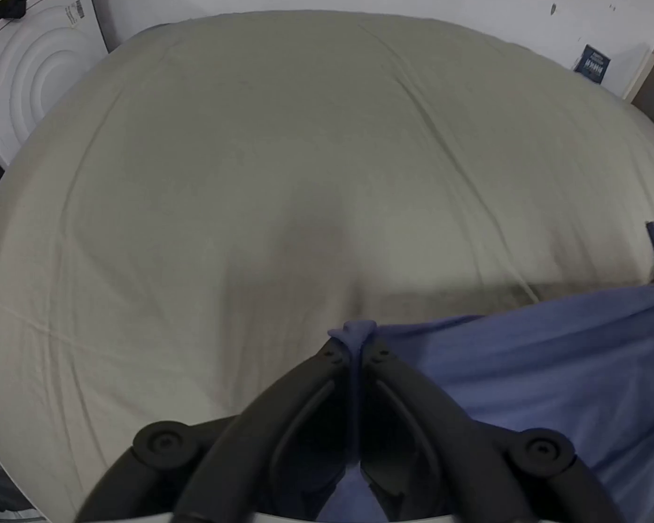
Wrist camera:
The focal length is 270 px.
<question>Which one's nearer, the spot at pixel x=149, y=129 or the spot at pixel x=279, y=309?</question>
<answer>The spot at pixel x=279, y=309.</answer>
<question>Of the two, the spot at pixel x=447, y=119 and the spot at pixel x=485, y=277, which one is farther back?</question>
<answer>The spot at pixel x=447, y=119.</answer>
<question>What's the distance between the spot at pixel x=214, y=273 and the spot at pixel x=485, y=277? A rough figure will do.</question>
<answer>20 centimeters.</answer>
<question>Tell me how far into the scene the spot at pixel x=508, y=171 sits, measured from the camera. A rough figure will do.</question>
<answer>23 centimeters.</answer>
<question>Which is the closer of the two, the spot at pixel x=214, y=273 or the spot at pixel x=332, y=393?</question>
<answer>The spot at pixel x=332, y=393.</answer>
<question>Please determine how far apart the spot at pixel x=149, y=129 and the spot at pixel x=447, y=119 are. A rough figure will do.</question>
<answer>37 centimeters.</answer>
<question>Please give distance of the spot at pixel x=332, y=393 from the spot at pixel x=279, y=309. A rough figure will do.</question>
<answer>10 centimeters.</answer>
